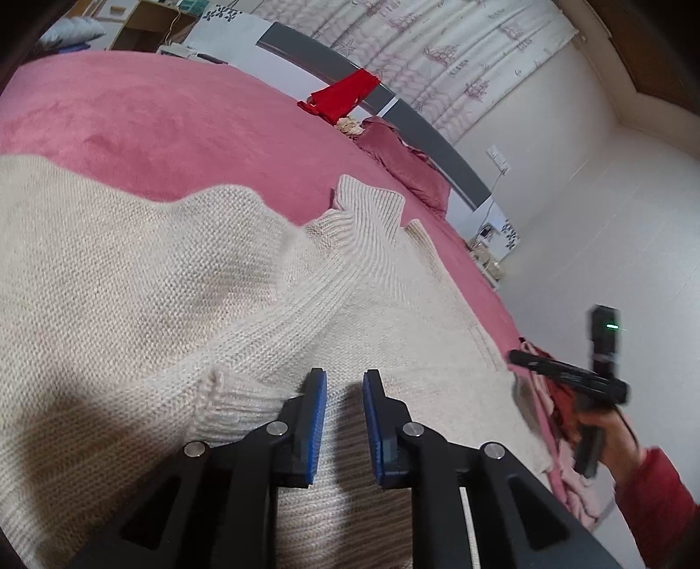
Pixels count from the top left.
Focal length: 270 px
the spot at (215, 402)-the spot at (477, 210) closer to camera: The spot at (215, 402).
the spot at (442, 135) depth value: 1.5 metres.
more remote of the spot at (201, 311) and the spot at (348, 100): The spot at (348, 100).
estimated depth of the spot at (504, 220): 1.8 metres.
